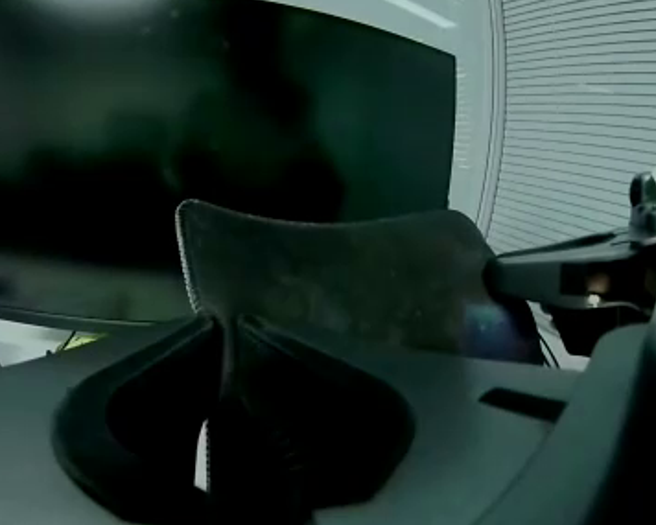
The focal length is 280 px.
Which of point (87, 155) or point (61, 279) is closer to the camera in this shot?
point (87, 155)

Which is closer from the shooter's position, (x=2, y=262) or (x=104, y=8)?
(x=104, y=8)

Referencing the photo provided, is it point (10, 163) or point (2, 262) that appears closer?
point (10, 163)

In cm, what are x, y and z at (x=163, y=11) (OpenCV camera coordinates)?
(-12.9, -21.7, 14.6)

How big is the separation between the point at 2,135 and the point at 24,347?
12.34 inches

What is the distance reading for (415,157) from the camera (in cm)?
33.1

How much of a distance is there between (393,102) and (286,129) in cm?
13.6

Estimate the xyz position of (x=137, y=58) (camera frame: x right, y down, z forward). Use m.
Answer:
(-0.153, -0.172, 0.153)

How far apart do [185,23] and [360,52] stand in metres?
0.185

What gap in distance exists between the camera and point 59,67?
0.120m

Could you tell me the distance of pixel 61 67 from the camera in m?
0.121

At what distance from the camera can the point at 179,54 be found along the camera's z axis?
0.170 m

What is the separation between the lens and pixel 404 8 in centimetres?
44.2

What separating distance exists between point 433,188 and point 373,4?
38.0 centimetres

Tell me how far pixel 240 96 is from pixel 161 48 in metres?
0.087

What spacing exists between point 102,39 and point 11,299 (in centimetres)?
28.5

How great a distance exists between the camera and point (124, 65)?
0.492 feet

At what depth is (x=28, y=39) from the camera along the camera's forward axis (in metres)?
0.092

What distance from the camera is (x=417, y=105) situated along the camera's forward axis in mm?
308

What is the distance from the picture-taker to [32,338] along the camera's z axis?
0.268 m

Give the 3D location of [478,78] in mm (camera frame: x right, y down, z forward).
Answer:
(424, -433, 628)
